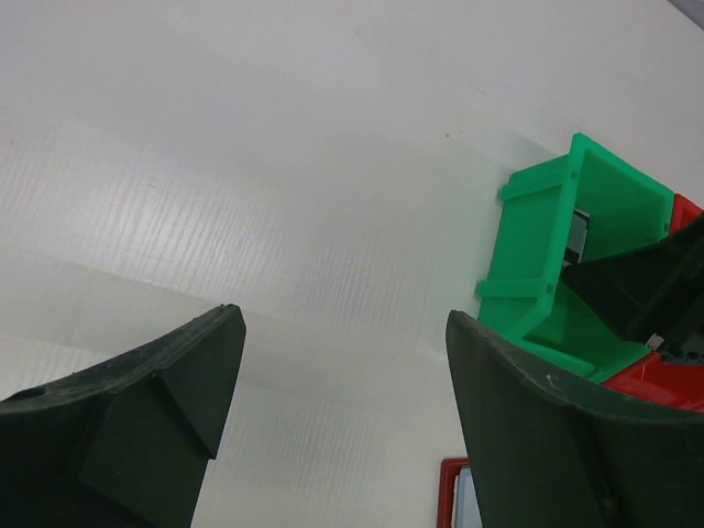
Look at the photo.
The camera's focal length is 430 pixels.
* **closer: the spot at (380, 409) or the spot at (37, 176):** spot at (37, 176)
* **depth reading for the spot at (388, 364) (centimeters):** 33
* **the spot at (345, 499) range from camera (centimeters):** 31
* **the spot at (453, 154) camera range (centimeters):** 37
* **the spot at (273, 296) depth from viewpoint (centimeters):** 30
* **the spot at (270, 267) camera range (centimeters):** 30
